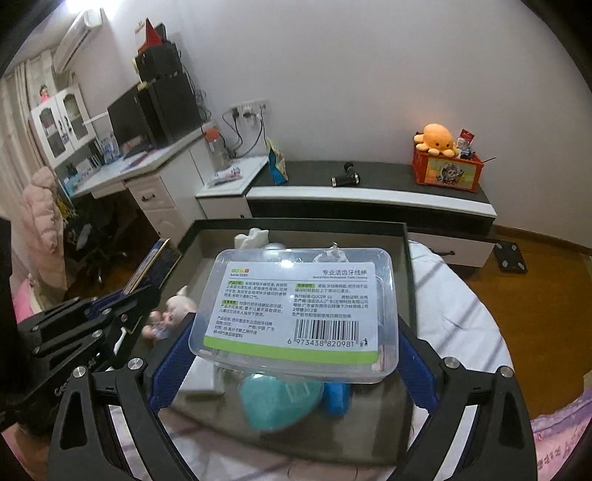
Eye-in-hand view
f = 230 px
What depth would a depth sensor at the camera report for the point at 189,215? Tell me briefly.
Roughly 42.9 inches from the viewpoint.
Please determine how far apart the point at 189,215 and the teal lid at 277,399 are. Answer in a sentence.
That's roughly 44.0 inches.
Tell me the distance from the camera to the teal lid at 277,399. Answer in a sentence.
The camera is 5.9 inches from the teal lid at 277,399.
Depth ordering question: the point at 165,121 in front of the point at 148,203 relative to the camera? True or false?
True
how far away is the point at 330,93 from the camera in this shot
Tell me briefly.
About 34.9 inches from the camera.
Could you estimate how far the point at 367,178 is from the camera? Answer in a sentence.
I'd estimate 38.1 inches.
